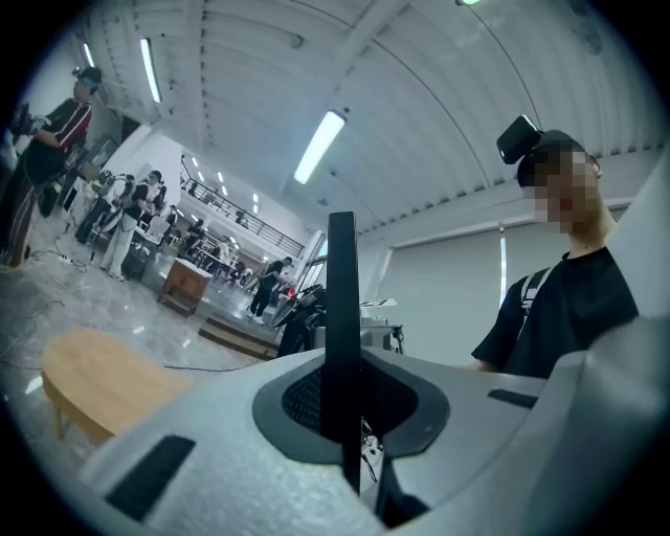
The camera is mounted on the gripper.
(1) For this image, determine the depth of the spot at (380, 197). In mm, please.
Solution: It's roughly 2272 millimetres from the lens.
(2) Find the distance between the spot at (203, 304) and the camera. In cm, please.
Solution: The depth is 226.1 centimetres.
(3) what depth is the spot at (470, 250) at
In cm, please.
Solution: It's roughly 161.3 centimetres from the lens.
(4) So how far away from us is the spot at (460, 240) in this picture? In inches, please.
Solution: The depth is 70.5 inches.
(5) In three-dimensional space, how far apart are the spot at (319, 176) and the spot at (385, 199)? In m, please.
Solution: Approximately 1.115 metres.
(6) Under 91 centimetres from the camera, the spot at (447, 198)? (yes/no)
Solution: no
